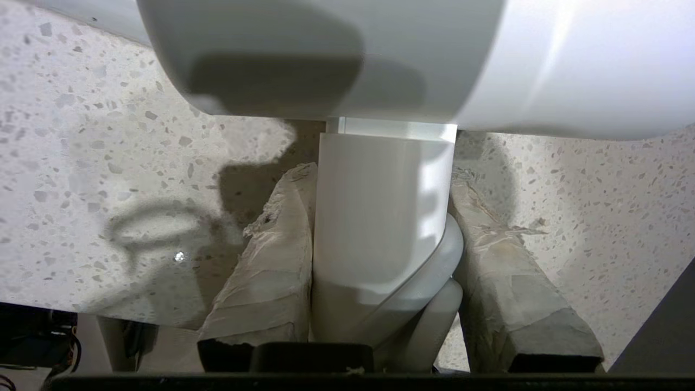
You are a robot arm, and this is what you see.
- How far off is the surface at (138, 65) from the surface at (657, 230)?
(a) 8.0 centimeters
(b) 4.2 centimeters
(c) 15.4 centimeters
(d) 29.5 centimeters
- (d) 29.5 centimeters
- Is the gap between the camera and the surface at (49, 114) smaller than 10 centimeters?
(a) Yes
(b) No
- (b) No
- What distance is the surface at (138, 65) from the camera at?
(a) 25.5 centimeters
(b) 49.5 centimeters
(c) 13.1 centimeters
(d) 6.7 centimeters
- (c) 13.1 centimeters
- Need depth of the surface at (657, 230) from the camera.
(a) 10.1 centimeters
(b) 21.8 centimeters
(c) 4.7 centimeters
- (b) 21.8 centimeters
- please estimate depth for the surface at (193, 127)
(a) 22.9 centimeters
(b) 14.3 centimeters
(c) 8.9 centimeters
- (b) 14.3 centimeters
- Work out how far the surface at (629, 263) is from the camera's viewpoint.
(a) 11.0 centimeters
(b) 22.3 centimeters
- (b) 22.3 centimeters
